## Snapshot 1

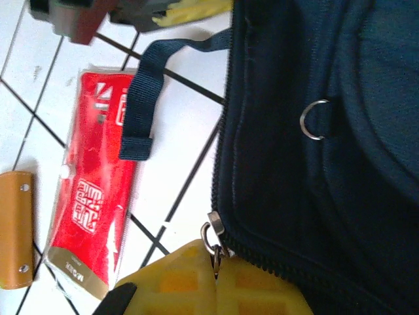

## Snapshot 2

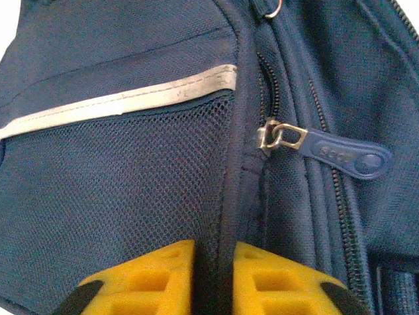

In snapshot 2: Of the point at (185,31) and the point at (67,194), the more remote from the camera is the point at (67,194).
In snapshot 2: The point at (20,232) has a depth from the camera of 15cm.
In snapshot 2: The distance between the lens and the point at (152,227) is 10cm.
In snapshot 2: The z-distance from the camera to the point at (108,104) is 12cm.
